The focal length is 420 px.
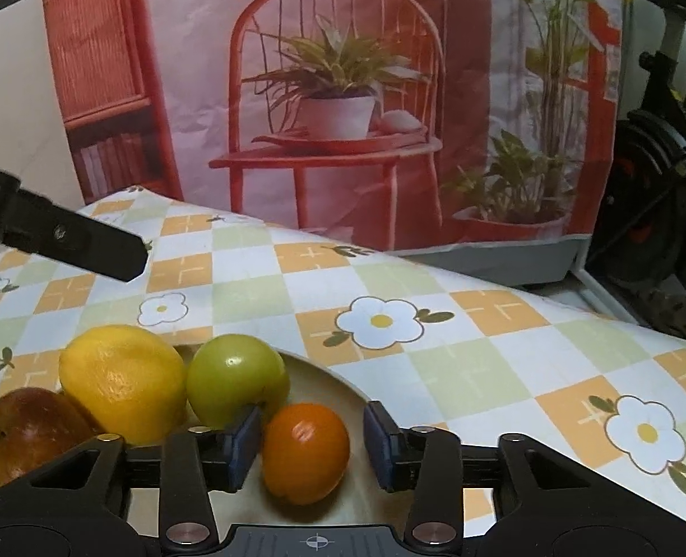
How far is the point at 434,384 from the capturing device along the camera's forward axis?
0.720ft

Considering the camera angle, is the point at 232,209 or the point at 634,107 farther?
the point at 634,107

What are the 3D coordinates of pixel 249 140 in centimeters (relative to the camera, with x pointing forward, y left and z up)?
(75.0, 17.3, 26.3)

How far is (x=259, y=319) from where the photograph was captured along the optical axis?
10.78 inches

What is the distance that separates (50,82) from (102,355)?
108.4 cm

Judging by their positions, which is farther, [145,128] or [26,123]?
[26,123]

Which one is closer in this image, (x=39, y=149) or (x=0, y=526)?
(x=0, y=526)

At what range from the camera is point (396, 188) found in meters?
0.86

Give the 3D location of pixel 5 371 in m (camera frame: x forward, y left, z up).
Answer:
(0.224, 0.243, -0.062)

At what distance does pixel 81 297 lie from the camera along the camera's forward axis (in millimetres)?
303

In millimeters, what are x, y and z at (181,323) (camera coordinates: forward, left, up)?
(270, 110, -30)

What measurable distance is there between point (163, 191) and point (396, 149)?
465 mm

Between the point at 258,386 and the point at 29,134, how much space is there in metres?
1.16

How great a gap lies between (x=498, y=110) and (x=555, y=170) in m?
0.22

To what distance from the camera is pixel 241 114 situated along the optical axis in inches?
28.34

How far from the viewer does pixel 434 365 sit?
232 mm

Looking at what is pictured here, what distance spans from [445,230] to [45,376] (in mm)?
853

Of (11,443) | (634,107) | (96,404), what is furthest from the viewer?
(634,107)

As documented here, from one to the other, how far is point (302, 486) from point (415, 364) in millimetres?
112

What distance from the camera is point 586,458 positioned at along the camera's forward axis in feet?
0.55

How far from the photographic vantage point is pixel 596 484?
6.1cm

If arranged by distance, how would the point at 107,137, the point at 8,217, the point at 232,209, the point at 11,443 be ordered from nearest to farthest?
the point at 8,217, the point at 11,443, the point at 107,137, the point at 232,209

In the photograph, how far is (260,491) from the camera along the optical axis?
0.16 meters
